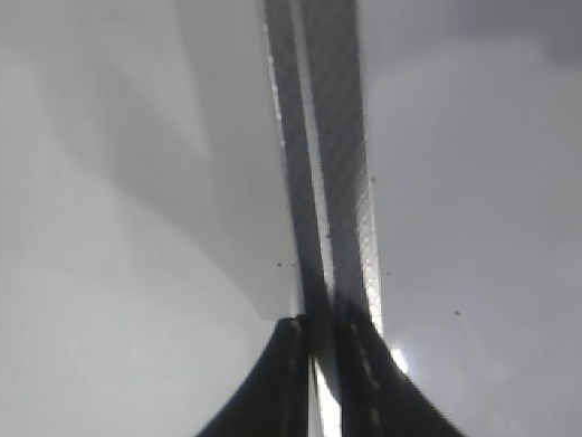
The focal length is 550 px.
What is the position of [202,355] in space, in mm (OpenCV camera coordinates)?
(-22, 34, 138)

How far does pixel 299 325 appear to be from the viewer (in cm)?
11.1

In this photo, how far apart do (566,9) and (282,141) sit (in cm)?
6.2

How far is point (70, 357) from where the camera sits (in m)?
0.14

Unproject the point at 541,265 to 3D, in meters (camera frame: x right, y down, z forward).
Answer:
(0.062, 0.012, 0.134)

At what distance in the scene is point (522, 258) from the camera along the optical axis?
0.435ft

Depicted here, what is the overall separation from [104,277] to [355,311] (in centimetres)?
5.9

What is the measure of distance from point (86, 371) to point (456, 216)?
0.10m

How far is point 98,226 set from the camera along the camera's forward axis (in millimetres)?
124

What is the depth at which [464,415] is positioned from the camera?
15.1cm

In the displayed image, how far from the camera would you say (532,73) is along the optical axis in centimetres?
11.2

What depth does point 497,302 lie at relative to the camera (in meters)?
0.14

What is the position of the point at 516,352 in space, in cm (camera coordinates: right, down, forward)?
(6.0, 3.6, 14.4)

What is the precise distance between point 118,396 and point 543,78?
0.411 ft

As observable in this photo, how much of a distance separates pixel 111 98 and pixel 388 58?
0.187 feet

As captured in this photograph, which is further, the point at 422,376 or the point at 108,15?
the point at 422,376

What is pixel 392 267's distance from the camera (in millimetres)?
132

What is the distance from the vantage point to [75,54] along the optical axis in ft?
0.36

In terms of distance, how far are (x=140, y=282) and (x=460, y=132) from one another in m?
0.08
